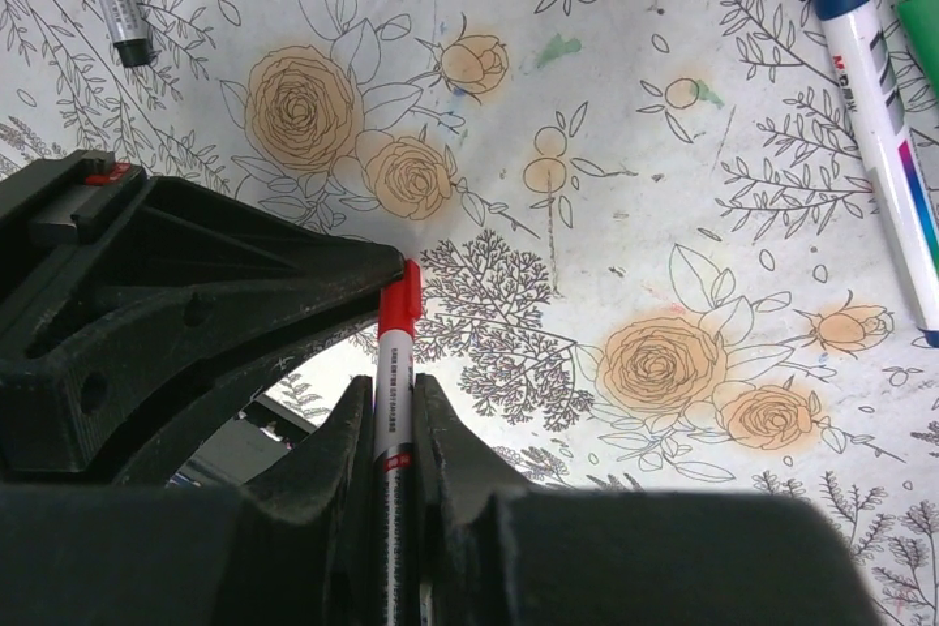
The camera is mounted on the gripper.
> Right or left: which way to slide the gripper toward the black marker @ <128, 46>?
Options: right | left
left
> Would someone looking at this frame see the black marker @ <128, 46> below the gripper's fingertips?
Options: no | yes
no
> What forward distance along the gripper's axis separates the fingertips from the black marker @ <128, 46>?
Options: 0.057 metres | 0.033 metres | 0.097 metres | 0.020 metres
0.097 metres
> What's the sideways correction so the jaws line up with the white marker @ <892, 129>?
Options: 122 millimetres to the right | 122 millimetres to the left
122 millimetres to the right
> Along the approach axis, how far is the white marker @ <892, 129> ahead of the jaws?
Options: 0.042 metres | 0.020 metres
0.042 metres
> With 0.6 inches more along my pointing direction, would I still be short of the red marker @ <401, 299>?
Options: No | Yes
Yes
